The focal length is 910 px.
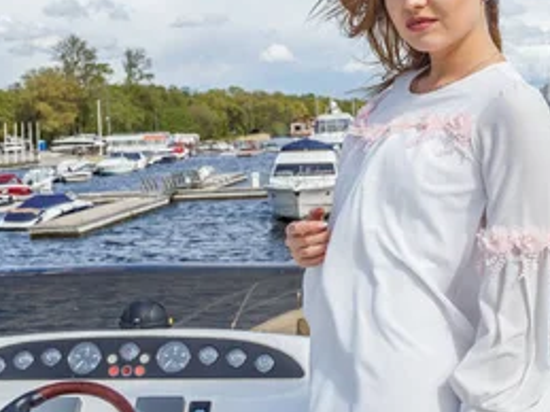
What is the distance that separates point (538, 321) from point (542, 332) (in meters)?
0.03

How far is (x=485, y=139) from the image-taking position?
1.23m

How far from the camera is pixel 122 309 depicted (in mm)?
2881

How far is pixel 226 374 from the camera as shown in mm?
2591

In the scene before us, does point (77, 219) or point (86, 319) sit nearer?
point (86, 319)

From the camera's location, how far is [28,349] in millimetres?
2783

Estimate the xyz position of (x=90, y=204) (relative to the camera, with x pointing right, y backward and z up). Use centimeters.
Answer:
(-748, -3888, 10)

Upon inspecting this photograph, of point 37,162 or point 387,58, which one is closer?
point 387,58

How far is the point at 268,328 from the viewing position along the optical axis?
303cm

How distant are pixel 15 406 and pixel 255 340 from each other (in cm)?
68

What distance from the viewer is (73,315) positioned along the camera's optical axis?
114 inches

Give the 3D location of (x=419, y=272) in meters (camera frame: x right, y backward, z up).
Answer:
(0.20, -1.27, -0.09)

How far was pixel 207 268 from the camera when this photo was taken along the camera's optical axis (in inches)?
120

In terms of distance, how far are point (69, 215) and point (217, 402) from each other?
1359 inches

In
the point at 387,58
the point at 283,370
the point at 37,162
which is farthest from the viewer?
the point at 37,162

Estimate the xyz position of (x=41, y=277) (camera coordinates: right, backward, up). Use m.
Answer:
(-0.72, -3.02, -0.22)

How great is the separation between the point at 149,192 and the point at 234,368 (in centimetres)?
4043

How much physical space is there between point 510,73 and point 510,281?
312 millimetres

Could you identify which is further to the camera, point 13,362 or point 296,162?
point 296,162

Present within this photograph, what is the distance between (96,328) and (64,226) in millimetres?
31409

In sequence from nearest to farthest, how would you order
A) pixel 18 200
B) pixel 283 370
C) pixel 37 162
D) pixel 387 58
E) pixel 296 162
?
pixel 387 58, pixel 283 370, pixel 296 162, pixel 18 200, pixel 37 162

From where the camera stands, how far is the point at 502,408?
4.01 ft

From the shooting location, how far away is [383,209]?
1305 mm
